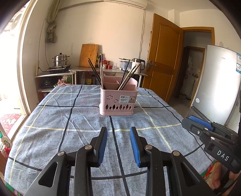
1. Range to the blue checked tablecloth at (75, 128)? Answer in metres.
It's roughly 0.278 metres from the lens.
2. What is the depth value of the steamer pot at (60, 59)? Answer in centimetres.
110.0 centimetres.
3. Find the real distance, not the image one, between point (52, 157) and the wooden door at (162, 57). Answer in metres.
1.844 metres or so.
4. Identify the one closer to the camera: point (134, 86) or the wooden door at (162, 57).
Point (134, 86), it seems.
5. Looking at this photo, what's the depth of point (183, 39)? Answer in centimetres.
Depth: 121.5 centimetres.
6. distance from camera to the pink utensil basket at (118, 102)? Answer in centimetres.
Around 36.0 centimetres.
